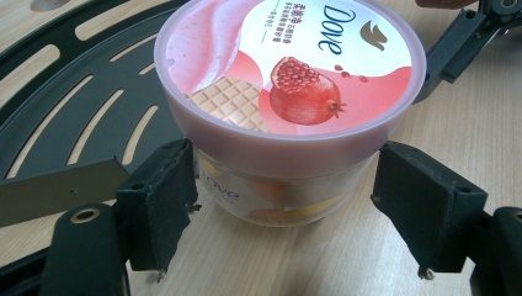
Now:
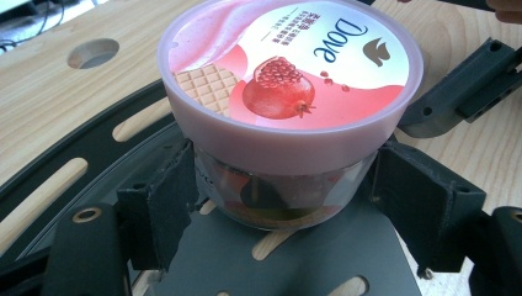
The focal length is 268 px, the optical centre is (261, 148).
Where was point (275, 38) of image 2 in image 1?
moved
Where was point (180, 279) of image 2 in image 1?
[128, 101]
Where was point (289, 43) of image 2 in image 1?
moved
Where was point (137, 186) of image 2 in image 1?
on the gripper
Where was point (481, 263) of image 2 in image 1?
on the gripper
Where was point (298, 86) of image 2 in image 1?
moved
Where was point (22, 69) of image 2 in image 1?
out of view
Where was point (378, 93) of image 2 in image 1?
moved
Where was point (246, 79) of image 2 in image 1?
moved
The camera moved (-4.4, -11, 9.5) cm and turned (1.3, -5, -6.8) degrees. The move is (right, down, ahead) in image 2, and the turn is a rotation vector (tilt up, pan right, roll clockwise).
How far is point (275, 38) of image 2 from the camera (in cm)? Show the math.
Match in image 1: it moved, so can't triangulate
Depth by eye: about 8.9 cm
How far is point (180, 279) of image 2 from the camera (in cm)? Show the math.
Match in image 1: (128, 101)
Lens distortion: small
With the camera's turn undone = (128, 101) rotated by (-1.3, 5, 6.8) degrees = (162, 95)
Shift in y = 95 - 279 = -184 px
Pixels from centre = 95 - 148 = -53 px
Depth = (focal length * move down - pixels from centre * move ahead) / shift = (268 * (-11) - (-53) * 9.5) / (-184) = (-2948 - (-503.5)) / (-184) = -2444.5 / (-184) = 13.3 cm
